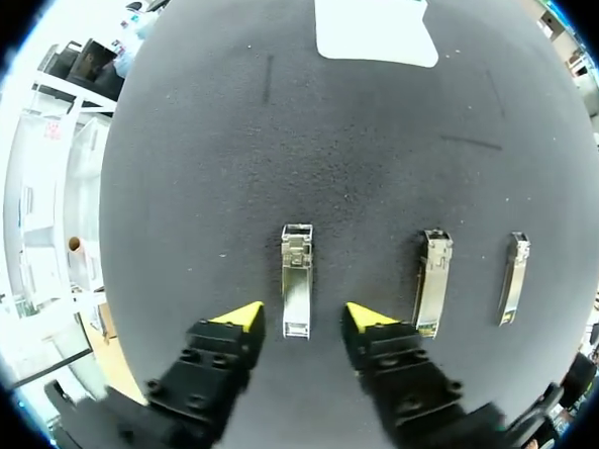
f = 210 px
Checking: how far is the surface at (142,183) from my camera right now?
12.8cm
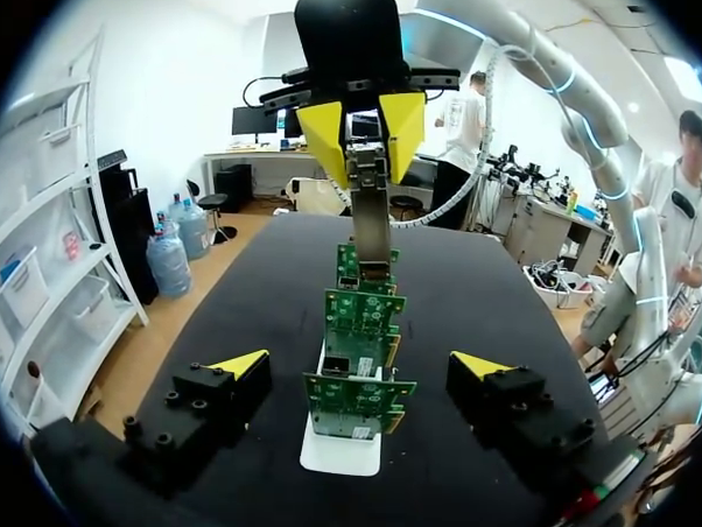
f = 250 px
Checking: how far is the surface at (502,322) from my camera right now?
37.6cm
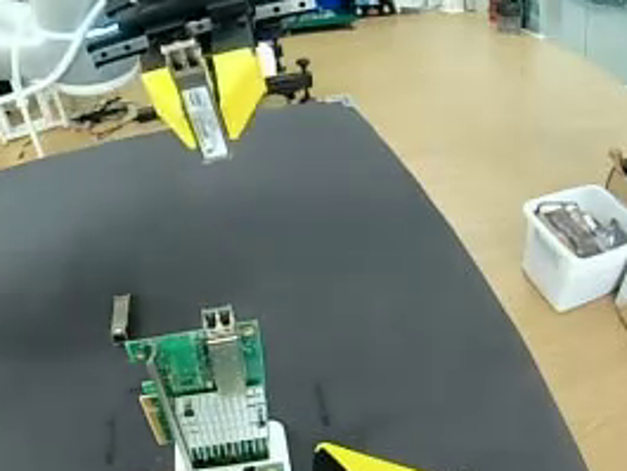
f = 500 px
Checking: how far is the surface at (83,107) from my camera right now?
262.1cm
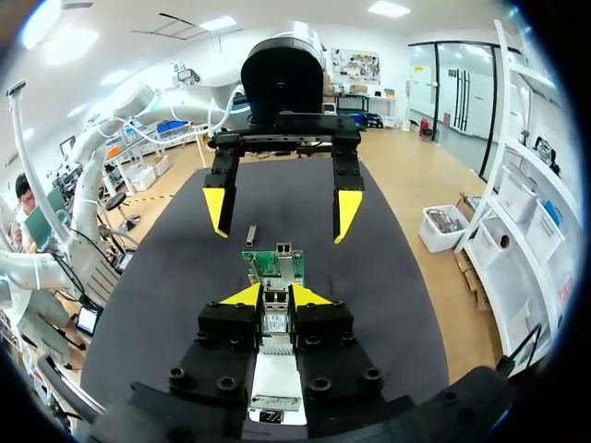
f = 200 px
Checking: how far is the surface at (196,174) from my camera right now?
73.8cm
